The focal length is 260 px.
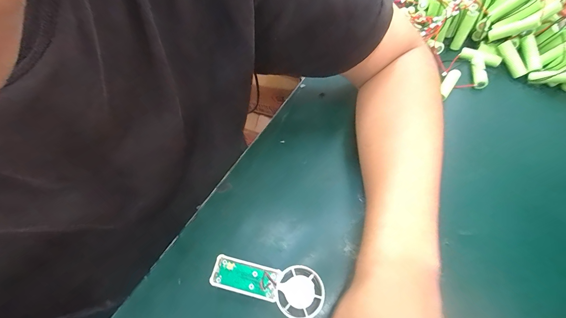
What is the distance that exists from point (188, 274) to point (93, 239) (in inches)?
4.18

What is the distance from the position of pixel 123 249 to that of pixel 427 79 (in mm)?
372

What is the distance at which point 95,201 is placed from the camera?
0.23m

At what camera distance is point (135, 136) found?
21.9cm

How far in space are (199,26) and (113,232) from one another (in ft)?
0.73

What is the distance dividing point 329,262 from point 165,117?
7.59 inches

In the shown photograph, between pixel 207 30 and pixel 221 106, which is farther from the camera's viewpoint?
pixel 221 106

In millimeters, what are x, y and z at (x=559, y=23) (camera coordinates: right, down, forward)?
(340, -167, 324)

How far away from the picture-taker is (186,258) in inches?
9.68

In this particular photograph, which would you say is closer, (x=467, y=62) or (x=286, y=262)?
(x=286, y=262)

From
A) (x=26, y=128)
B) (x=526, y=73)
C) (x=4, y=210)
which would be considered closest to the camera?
(x=26, y=128)

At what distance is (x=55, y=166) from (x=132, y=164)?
2.22 inches

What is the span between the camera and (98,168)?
0.708 ft

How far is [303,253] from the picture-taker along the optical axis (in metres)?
0.25

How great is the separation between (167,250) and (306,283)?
5.36 inches

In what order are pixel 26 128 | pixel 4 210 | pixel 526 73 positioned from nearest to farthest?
1. pixel 26 128
2. pixel 4 210
3. pixel 526 73

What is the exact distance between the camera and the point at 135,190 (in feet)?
0.86

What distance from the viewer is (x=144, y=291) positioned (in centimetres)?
23.2

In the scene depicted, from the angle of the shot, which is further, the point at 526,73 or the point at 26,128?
the point at 526,73

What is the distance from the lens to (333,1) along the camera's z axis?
0.21 meters

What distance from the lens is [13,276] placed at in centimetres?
21.7

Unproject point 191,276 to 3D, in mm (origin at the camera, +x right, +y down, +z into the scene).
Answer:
(-82, 106, 238)

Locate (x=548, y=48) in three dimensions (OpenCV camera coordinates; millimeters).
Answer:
(340, -141, 336)
